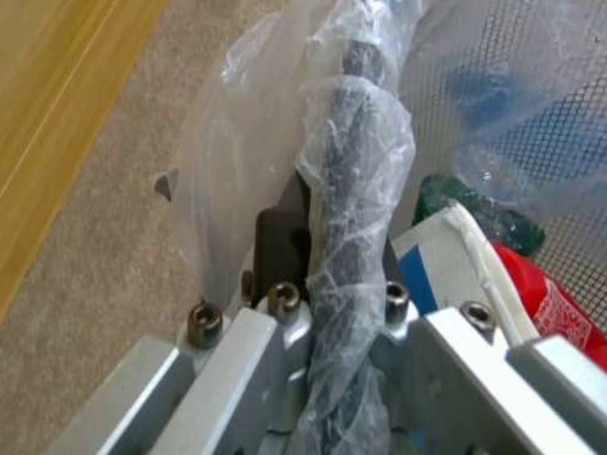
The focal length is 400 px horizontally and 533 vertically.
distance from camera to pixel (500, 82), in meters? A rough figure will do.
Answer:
Maybe 0.20 m.
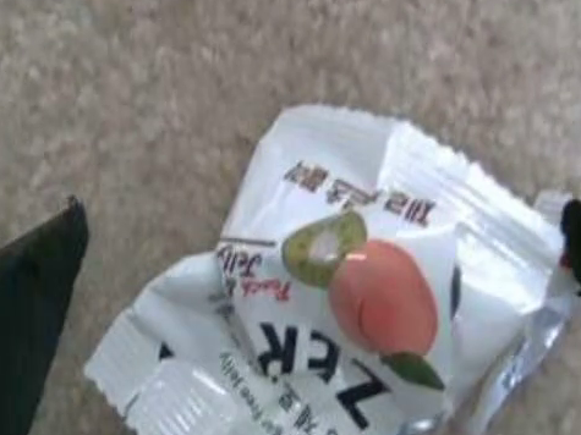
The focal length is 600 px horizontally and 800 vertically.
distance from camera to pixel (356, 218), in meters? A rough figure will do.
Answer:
Maybe 0.11 m.
